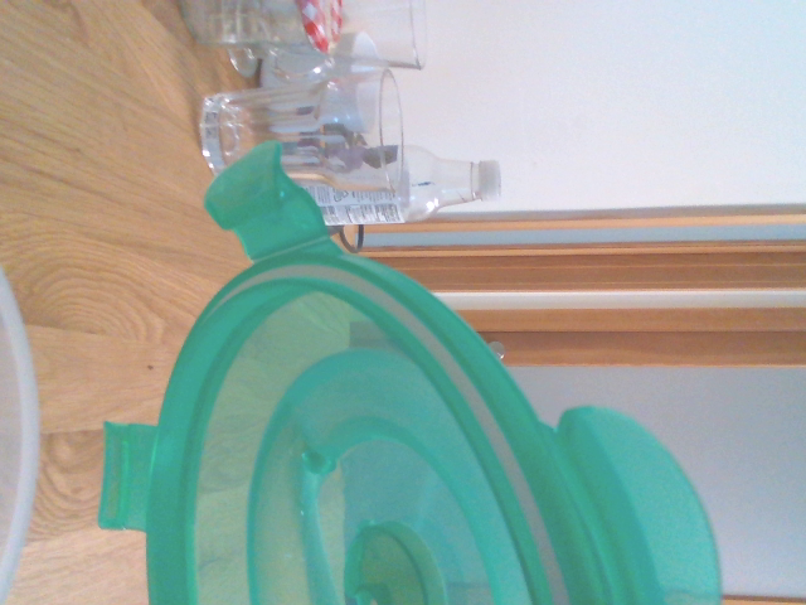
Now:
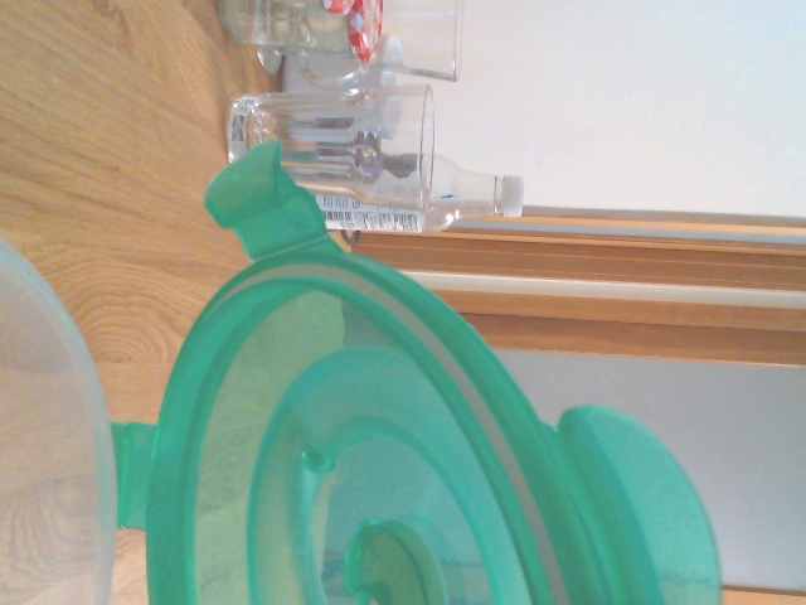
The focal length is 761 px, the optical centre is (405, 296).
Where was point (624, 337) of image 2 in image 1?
[654, 346]
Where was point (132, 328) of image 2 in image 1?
[104, 303]
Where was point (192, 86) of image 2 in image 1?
[157, 81]
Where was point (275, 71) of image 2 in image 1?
[251, 74]
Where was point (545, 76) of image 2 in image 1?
[526, 71]
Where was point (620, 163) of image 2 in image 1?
[615, 157]
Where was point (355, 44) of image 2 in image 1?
[311, 33]
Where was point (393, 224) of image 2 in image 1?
[375, 216]
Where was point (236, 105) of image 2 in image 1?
[208, 103]
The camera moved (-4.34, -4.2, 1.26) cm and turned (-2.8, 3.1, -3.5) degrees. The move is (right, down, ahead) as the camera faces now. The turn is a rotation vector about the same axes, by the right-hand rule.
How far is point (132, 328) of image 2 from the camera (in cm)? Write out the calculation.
Match in image 1: (104, 303)
Lens distortion: small
With the camera's turn undone = (104, 303) rotated by (2.8, -3.1, 3.5) degrees = (56, 245)
Parallax in y = 245 - 328 = -83 px
Pixels from centre = 245 - 296 = -51 px
Depth = (focal length * move down - pixels from centre * move ahead) / parallax = (761 * (-4.2) - (-51) * 1.26) / (-83) = (-3196.2 - (-64.26)) / (-83) = -3131.94 / (-83) = 37.7 cm
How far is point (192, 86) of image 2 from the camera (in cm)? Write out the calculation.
Match in image 1: (157, 81)
Lens distortion: small
With the camera's turn undone = (157, 81) rotated by (2.8, -3.1, 3.5) degrees = (122, 19)
Parallax in x = 122 - 192 = -70 px
Pixels from centre = 122 - 405 = -283 px
Depth = (focal length * move right - pixels from centre * move ahead) / parallax = (761 * (-4.34) - (-283) * 1.26) / (-70) = (-3302.74 - (-356.58)) / (-70) = -2946.16 / (-70) = 42.1 cm
